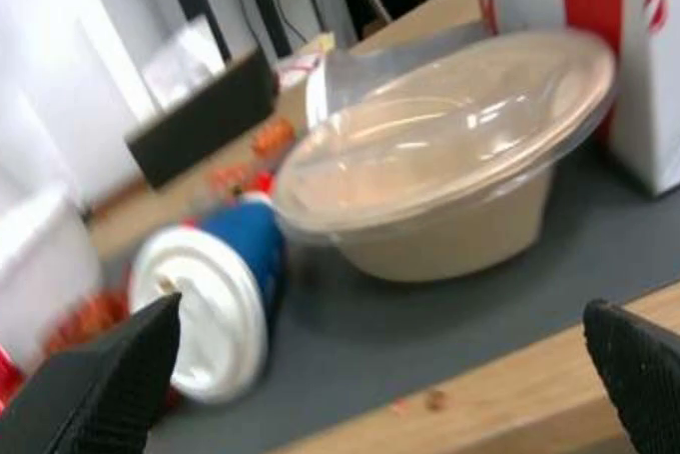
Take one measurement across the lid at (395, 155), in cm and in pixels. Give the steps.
True size ≈ 19.2 cm
Opposite edges: (277, 209), (612, 57)
Apparent size = √((612 - 277)² + (209 - 57)²) = 368 px
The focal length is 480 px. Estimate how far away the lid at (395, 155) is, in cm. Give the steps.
Distance = focal length × true size / apparent size = 480 × 19.2 / 368 = 25.0 cm
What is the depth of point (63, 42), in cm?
76.9
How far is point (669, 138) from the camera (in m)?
0.235
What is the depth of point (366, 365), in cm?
28.4
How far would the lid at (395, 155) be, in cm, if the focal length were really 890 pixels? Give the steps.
Distance = focal length × true size / apparent size = 890 × 19.2 / 368 = 46.4 cm
